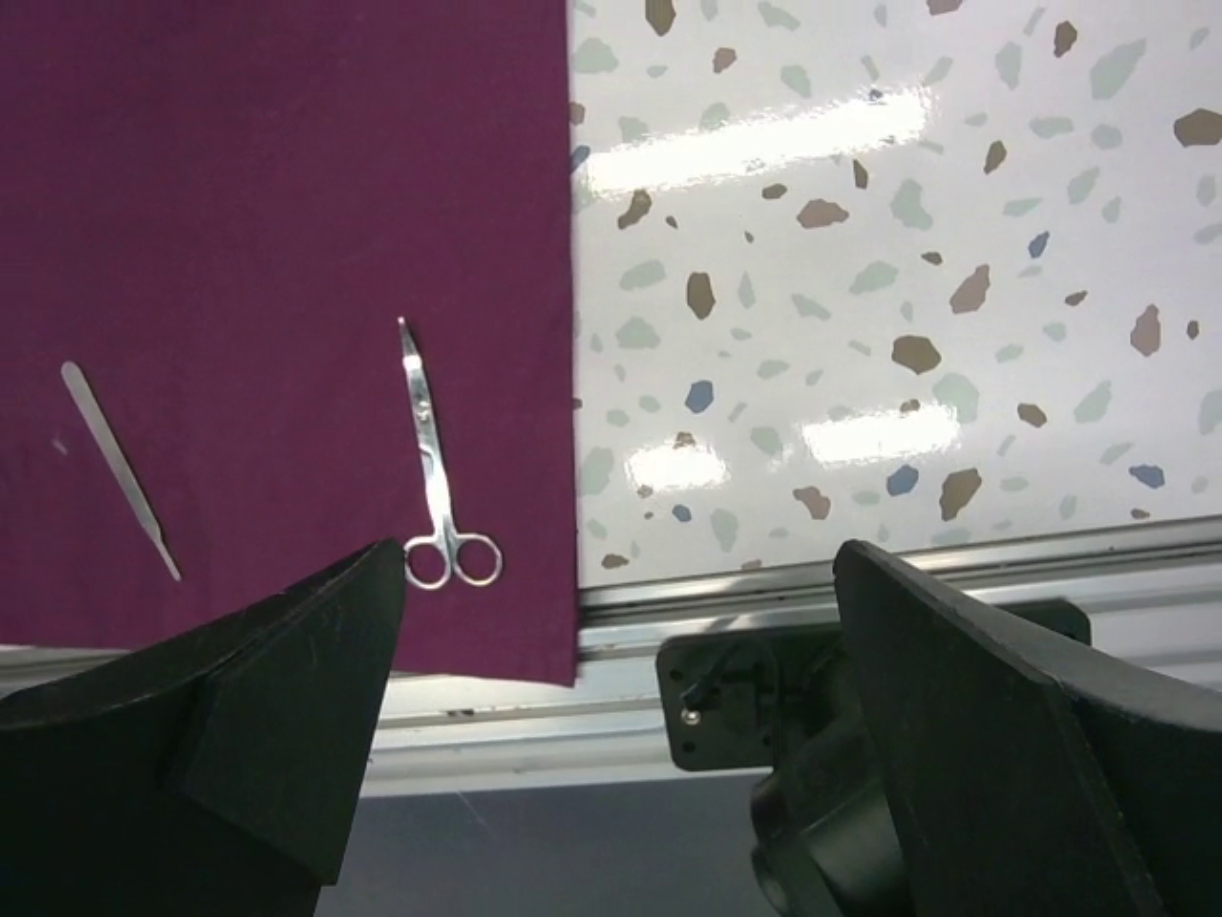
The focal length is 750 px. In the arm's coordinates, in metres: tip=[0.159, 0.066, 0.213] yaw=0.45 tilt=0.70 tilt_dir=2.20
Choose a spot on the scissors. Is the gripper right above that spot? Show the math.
Scissors: pixel (447, 539)
Spot straight below the gripper: (690, 424)
Gap right in the image ≈ -0.121 m
Gap up in the image ≈ -0.059 m
Image right, in the arm's axes = (cos(yaw), sin(yaw)) = (cos(0.45), sin(0.45)) = (0.900, 0.435)
Image up, in the arm's axes = (-sin(yaw), cos(yaw)) = (-0.435, 0.900)
Move = gap right × image right + gap up × image up = -0.121 × (0.900, 0.435) + (-0.059) × (-0.435, 0.900) = (-0.083, -0.106) m
New position = tip + move = (0.159, 0.066) + (-0.083, -0.106) = (0.076, -0.040) m
Distance to move = √((-0.083)² + (-0.106)²) = 0.135 m
Lined up (within 0.02 m)? 0.135 ≥ 0.02, so no
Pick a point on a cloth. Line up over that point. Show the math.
Cloth: pixel (249, 182)
Spot straight below the gripper: (690, 424)
Gap right in the image ≈ -0.207 m
Gap up in the image ≈ 0.112 m
Image right, in the arm's axes = (cos(yaw), sin(yaw)) = (cos(0.45), sin(0.45)) = (0.900, 0.435)
Image up, in the arm's axes = (-sin(yaw), cos(yaw)) = (-0.435, 0.900)
Move = gap right × image right + gap up × image up = -0.207 × (0.900, 0.435) + 0.112 × (-0.435, 0.900) = (-0.235, 0.011) m
New position = tip + move = (0.159, 0.066) + (-0.235, 0.011) = (-0.076, 0.077) m
Distance to move = √((-0.235)² + 0.011²) = 0.235 m
Lined up to begin with (within 0.02 m)? 0.235 ≥ 0.02, so no
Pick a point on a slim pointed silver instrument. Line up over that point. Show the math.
Slim pointed silver instrument: pixel (79, 386)
Spot straight below the gripper: (690, 424)
Gap right in the image ≈ -0.316 m
Gap up in the image ≈ 0.016 m
Image right, in the arm's axes = (cos(yaw), sin(yaw)) = (cos(0.45), sin(0.45)) = (0.900, 0.435)
Image up, in the arm's axes = (-sin(yaw), cos(yaw)) = (-0.435, 0.900)
Move = gap right × image right + gap up × image up = -0.316 × (0.900, 0.435) + 0.016 × (-0.435, 0.900) = (-0.291, -0.123) m
New position = tip + move = (0.159, 0.066) + (-0.291, -0.123) = (-0.132, -0.057) m
Distance to move = √((-0.291)² + (-0.123)²) = 0.316 m
Lined up to begin with (within 0.02 m)? 0.316 ≥ 0.02, so no
